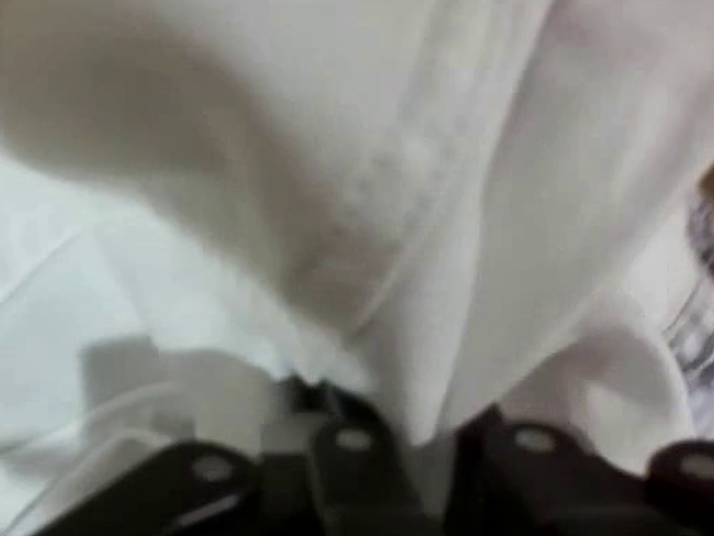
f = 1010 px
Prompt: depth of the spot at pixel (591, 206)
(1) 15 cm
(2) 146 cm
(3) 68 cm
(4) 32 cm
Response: 1

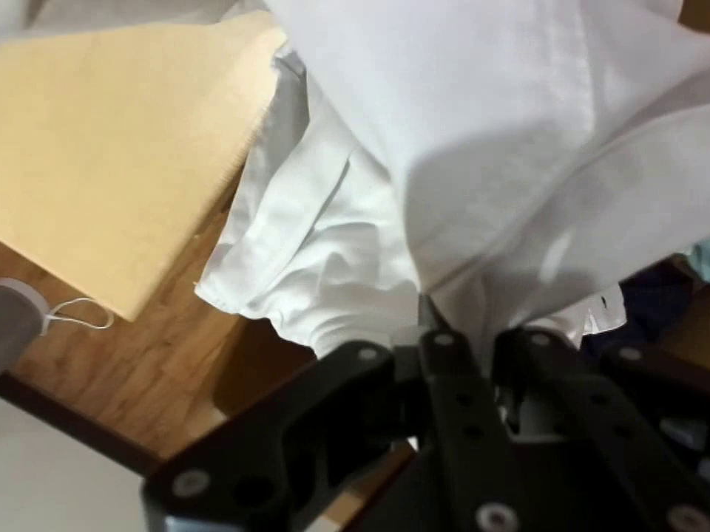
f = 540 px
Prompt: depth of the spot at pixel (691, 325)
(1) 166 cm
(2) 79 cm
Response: 2

